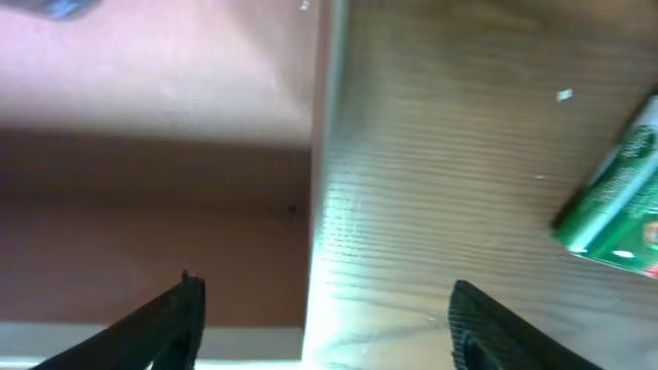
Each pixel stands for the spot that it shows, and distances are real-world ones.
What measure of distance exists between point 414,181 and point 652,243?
12.1cm

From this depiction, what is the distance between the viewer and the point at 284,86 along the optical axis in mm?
155

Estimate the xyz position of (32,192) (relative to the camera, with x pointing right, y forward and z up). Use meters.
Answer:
(-0.154, 0.173, -0.005)

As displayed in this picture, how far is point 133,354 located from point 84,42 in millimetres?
143

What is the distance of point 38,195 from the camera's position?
0.174 metres

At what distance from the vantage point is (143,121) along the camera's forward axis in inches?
6.33

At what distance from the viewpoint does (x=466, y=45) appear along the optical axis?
5.98 inches

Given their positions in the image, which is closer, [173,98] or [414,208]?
[173,98]

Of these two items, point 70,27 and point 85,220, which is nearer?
point 70,27

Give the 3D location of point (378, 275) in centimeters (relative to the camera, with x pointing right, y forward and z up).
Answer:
(3.3, 20.6, -5.7)

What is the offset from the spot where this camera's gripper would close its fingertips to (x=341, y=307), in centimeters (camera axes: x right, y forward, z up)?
(1.1, 12.1, -4.6)

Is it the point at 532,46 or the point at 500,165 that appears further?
the point at 500,165

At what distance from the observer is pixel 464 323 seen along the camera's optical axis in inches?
3.32

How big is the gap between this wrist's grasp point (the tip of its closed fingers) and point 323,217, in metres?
0.093

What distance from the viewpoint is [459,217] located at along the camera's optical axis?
19.0 centimetres

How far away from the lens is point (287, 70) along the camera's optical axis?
15.2 cm

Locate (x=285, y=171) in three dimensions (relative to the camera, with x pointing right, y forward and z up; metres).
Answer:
(-0.021, 0.174, 0.006)

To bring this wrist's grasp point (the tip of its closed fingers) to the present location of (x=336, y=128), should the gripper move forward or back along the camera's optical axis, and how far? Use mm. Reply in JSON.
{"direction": "forward", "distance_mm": 71}

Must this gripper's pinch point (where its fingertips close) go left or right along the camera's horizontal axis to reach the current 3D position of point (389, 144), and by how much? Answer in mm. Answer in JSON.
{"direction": "right", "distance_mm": 32}

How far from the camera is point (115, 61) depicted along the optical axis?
0.487 ft

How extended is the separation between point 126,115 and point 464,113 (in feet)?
0.539

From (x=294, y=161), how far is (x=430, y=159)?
0.232ft

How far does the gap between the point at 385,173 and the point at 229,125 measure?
0.271 feet

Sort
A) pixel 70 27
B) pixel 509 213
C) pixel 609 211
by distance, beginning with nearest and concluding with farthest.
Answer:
1. pixel 70 27
2. pixel 609 211
3. pixel 509 213

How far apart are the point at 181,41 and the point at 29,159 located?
102 millimetres

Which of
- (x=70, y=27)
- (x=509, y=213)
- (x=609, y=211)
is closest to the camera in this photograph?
(x=70, y=27)

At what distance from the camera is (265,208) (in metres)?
0.182
